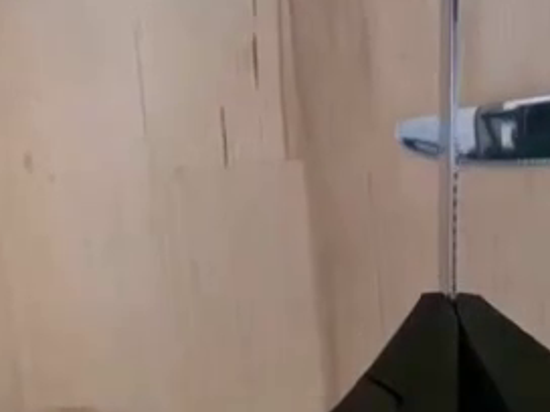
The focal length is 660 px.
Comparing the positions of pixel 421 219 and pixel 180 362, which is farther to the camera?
pixel 180 362

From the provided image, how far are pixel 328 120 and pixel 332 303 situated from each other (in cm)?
4.6

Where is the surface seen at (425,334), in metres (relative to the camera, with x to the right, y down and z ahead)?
(0.020, 0.017, 0.086)

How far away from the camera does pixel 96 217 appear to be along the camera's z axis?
0.614 ft

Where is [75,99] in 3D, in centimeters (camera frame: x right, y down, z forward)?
(-5.1, -2.8, 18.6)

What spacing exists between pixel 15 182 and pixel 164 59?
0.187 feet

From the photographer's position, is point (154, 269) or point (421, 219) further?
point (154, 269)

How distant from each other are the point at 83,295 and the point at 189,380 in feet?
0.123

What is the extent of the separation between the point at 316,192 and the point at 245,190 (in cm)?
1.9

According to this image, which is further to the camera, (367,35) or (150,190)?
(150,190)

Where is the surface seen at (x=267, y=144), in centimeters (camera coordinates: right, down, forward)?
(-0.1, -1.5, 16.7)

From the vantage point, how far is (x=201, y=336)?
0.589 feet

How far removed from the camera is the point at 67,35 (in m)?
0.184

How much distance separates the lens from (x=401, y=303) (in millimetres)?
158

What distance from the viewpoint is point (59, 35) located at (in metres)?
0.185

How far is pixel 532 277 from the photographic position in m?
0.146

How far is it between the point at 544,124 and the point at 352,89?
0.046m

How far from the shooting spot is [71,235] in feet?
0.625

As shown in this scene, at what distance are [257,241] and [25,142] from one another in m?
0.072

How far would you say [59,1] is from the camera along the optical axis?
0.184 metres

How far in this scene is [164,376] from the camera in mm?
185
